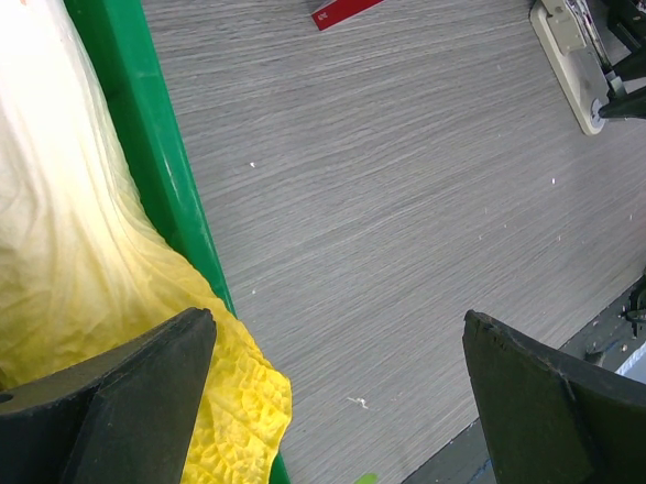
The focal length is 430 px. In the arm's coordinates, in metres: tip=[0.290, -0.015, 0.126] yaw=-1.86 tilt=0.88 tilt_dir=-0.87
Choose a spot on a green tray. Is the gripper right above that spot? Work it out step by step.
Green tray: pixel (111, 26)
Where the gripper would land: (225, 268)
Error right in the picture ≈ -0.056 m
Error up in the picture ≈ 0.098 m
Picture right, in the arm's axes = (cos(yaw), sin(yaw)) = (cos(-1.86), sin(-1.86)) = (-0.285, -0.958)
Picture up, in the arm's axes = (-sin(yaw), cos(yaw)) = (0.958, -0.285)
Move = error right × picture right + error up × picture up = -0.056 × (-0.285, -0.958) + 0.098 × (0.958, -0.285) = (0.110, 0.026) m
Target = tip + move = (0.290, -0.015) + (0.110, 0.026) = (0.400, 0.011) m
Length of the move = √(0.110² + 0.026²) = 0.113 m
Lined up (within 0.02 m)? 0.113 ≥ 0.02, so no
